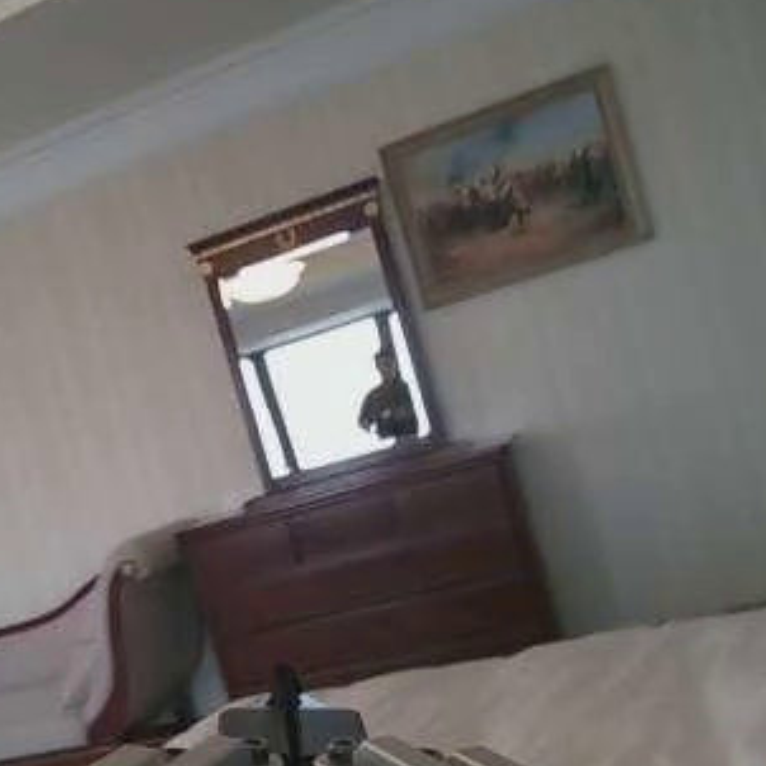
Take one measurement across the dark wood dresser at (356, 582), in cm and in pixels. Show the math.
True span ≈ 113.2 cm
Endpoints: (208, 623), (531, 534)
Span in pixels = √((531 − 208)² + (623 − 534)²) = 335 px
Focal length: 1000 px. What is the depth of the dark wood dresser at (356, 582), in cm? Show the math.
Distance = focal length × true span ÷ span in pixels = 1000 × 113.2 ÷ 335 = 337.9 cm
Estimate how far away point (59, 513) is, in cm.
413.6
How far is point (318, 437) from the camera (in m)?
3.760
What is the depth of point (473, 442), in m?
3.494
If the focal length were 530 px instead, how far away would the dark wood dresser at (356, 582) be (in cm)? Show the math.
Distance = focal length × true span ÷ span in pixels = 530 × 113.2 ÷ 335 = 179.1 cm
